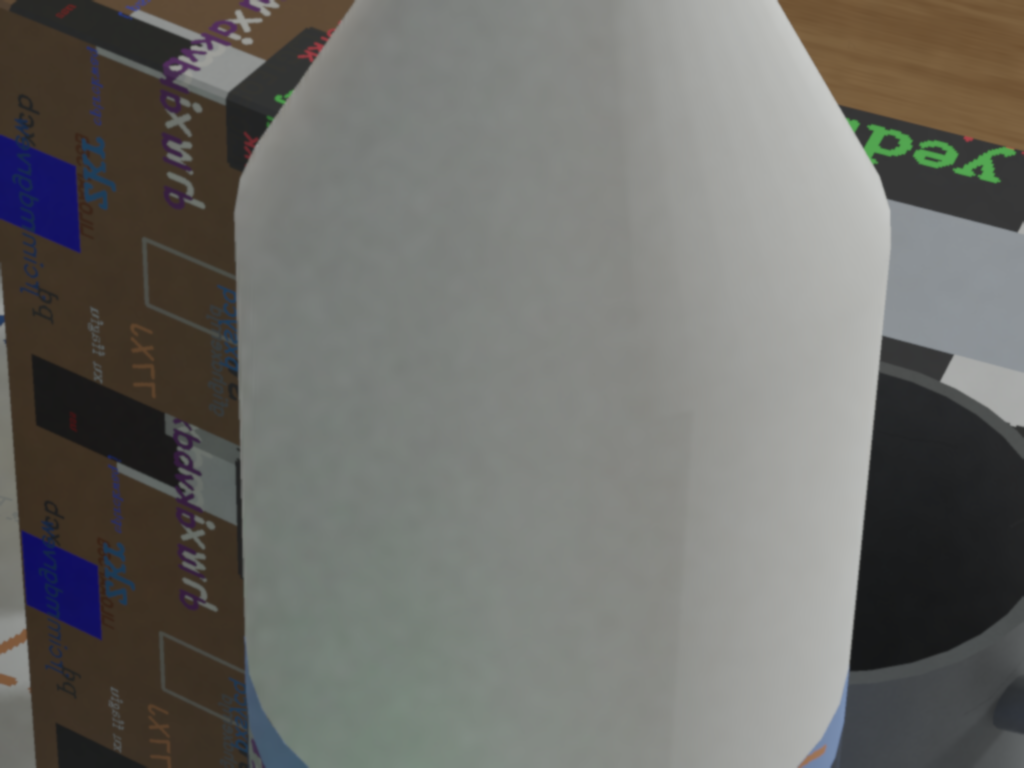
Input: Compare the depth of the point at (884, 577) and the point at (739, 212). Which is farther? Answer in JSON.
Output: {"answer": "point at (884, 577)"}
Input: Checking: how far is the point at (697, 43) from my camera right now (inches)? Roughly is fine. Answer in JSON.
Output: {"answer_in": 21}
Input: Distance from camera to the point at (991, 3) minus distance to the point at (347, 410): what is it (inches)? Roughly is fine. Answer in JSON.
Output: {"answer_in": 25}
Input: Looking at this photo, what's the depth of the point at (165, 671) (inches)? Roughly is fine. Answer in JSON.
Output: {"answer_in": 29}
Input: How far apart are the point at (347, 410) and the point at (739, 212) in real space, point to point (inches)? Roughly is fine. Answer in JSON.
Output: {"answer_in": 2}
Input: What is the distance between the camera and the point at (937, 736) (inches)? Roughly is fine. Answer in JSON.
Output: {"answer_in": 28}
